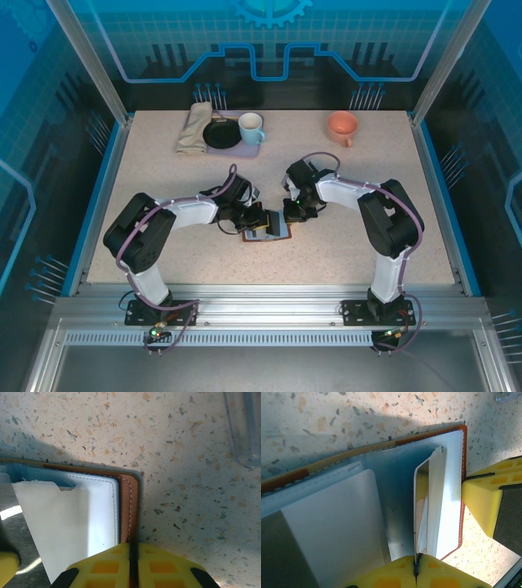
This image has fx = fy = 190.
- fingertips to the thin white sheet at <423, 507> (millimeters; use signs: + is right and up and forward): [3, 27, 11]
- fingertips to the pale card at <332, 526> (millimeters; positive means right and up and forward): [-35, 27, -5]
- fingertips to the open card holder at <450, 478> (millimeters; use signs: + is right and up and forward): [22, 27, 52]
